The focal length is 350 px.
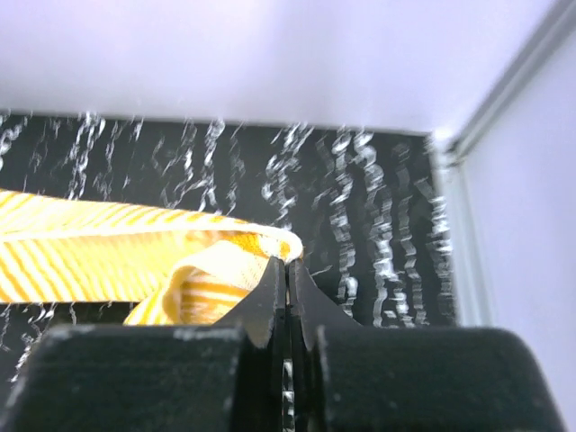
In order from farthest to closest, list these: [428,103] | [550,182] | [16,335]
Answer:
1. [428,103]
2. [16,335]
3. [550,182]

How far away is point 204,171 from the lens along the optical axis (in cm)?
57.4

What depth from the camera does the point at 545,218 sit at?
0.423 m

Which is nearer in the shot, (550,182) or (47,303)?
(550,182)

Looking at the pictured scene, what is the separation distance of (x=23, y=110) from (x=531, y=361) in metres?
0.786

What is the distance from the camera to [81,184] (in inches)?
21.86

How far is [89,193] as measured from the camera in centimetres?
54.9

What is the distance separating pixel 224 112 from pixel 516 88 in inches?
17.36

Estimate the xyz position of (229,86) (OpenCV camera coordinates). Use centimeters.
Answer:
(-9.7, -20.6, 54.5)

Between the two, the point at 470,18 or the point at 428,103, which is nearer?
the point at 470,18

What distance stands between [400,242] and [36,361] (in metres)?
0.534

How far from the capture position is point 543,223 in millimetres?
428

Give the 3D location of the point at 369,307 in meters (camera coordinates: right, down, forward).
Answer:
(0.108, 0.121, 0.488)

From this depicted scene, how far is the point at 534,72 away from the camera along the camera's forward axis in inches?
17.84

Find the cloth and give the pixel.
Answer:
(135,256)

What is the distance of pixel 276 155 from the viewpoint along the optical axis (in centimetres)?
59.2

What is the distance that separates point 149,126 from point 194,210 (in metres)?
0.188

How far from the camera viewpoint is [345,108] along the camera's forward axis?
0.578 metres
